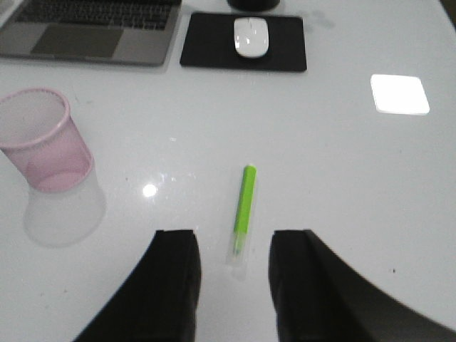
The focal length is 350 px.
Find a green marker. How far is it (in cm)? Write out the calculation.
Location: (244, 207)
Opposite edges: (236, 256), (251, 165)
Size in pixels = sqrt((251 - 236)**2 + (256 - 165)**2) = 92 px
True size ~ 11.3 cm
Distance = focal length * true size / size in pixels = 350 * 11.3 / 92 = 43.0 cm
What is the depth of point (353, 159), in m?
0.462
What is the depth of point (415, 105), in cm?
51.9
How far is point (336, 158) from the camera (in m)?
0.463
